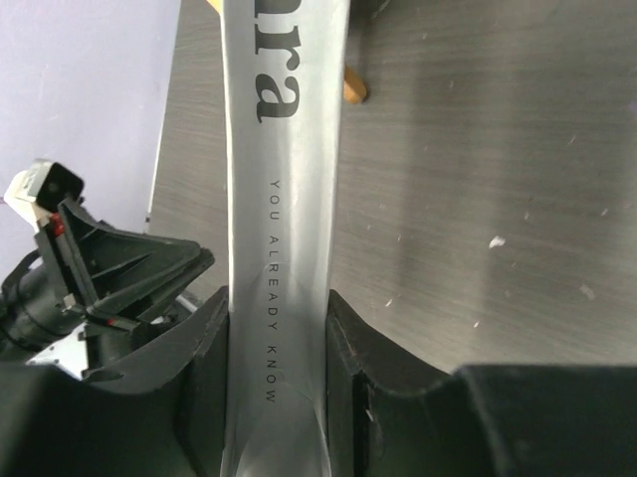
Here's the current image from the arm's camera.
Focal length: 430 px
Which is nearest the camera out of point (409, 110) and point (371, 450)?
That would be point (371, 450).
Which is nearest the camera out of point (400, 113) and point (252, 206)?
That would be point (252, 206).
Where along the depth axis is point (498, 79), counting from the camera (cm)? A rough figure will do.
Depth: 32 cm.
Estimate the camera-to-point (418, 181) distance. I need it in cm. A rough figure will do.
37 cm.
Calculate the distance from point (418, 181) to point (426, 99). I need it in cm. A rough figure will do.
~7 cm
